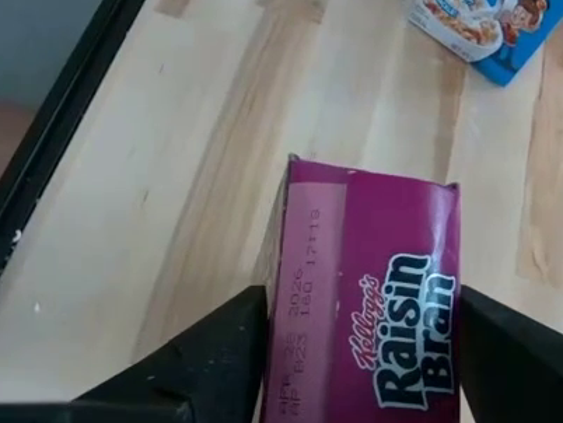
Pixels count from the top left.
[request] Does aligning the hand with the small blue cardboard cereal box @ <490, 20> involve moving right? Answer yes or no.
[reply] Yes
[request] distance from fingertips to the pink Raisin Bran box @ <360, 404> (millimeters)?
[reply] 29 millimeters
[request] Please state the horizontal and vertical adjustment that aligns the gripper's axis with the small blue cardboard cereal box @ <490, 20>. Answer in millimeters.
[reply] Right: 76 millimeters, up: 76 millimeters
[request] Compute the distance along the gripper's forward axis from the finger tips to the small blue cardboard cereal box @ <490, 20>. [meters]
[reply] 0.165 meters
